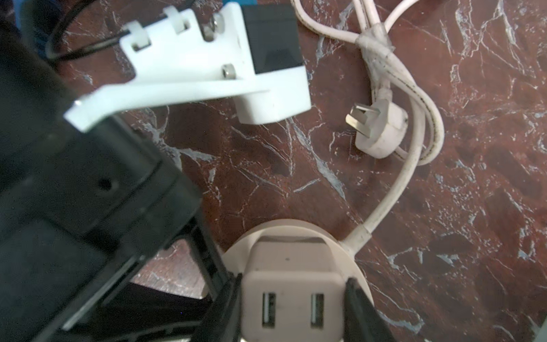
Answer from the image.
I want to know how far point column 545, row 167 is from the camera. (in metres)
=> Looks like 0.175 metres.
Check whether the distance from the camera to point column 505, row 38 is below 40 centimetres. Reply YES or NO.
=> YES
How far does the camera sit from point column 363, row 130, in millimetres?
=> Point column 363, row 130 sits about 155 millimetres away.
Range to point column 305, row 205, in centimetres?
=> It's about 17.1 centimetres away.
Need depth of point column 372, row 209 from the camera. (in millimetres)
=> That's 171 millimetres.
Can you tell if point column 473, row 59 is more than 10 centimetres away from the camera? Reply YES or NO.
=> YES
